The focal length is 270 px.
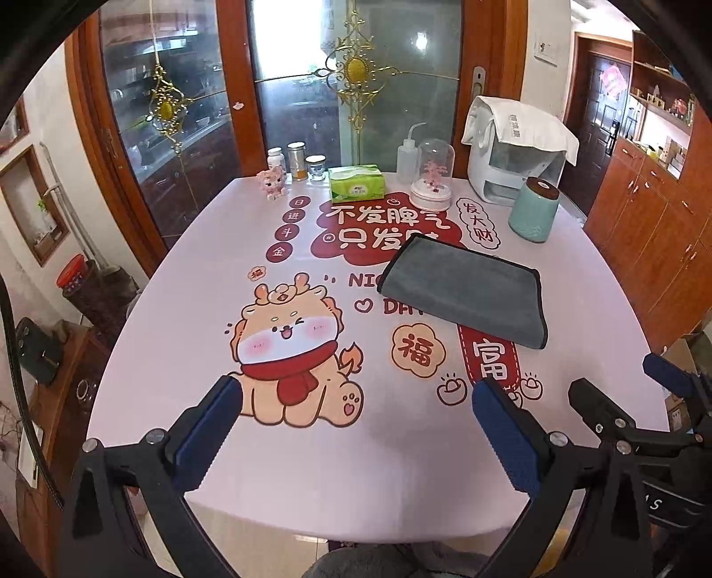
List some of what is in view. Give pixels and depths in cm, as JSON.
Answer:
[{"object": "squeeze bottle", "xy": [407, 154], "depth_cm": 66.9}, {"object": "green tissue box", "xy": [356, 183], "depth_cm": 62.8}, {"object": "grey towel", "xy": [465, 291], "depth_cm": 44.6}, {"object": "pink printed table", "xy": [312, 445], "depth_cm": 30.8}, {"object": "pink figurine", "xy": [273, 182], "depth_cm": 66.6}, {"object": "mint jar", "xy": [534, 209], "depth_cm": 50.6}]

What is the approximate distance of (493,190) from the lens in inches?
26.18

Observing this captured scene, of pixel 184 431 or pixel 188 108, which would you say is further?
pixel 188 108

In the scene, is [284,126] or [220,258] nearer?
[220,258]

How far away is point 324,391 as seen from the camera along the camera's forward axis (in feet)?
1.169

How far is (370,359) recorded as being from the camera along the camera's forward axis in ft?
1.268

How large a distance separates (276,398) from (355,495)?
6.59 inches

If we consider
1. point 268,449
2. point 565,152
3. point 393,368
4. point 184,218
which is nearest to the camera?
point 268,449

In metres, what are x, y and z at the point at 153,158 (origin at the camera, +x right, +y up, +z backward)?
(-0.837, 0.596, -0.795)

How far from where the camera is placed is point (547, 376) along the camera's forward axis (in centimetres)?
34.6

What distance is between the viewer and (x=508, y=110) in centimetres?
47.1

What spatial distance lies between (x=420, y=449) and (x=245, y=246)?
0.519 m

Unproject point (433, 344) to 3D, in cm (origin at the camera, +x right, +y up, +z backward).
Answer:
(11.9, -6.5, -39.8)

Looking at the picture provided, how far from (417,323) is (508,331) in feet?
0.497

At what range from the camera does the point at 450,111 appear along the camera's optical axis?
651mm

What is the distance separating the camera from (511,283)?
463mm

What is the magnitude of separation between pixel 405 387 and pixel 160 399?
1.249ft

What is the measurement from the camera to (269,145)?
30.32 inches
